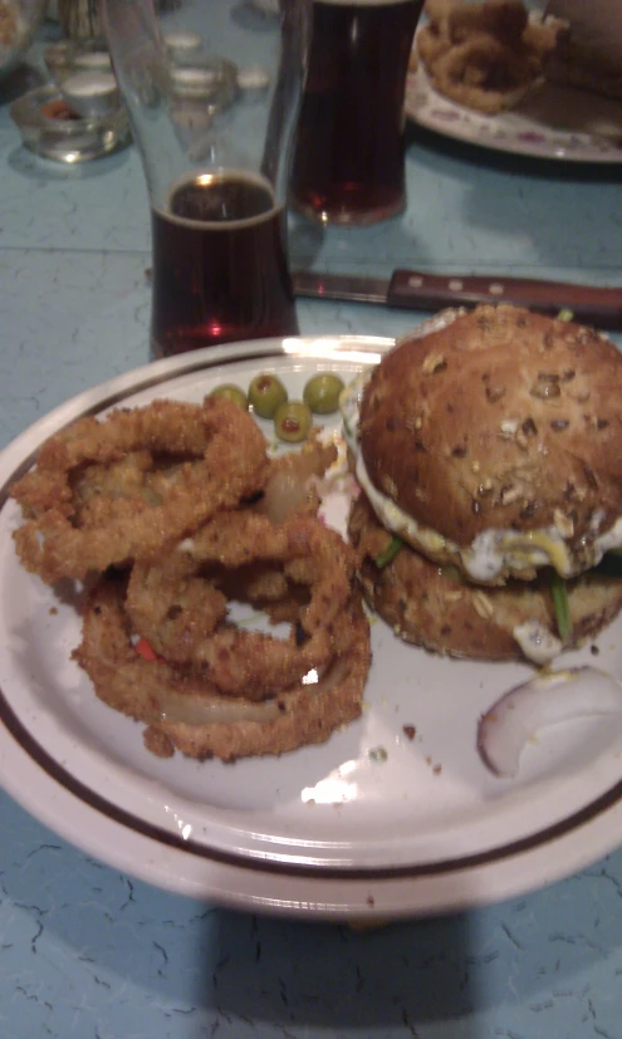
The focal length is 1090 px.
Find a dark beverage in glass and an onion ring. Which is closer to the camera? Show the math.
Dark beverage in glass: pixel (219, 264), depth ≈ 47.7 cm
Onion ring: pixel (199, 696), depth ≈ 36.4 cm
Depths: 36.4 < 47.7
Closer: onion ring
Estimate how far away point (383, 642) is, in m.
0.399
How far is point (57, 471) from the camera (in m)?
0.387
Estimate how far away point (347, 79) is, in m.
0.575
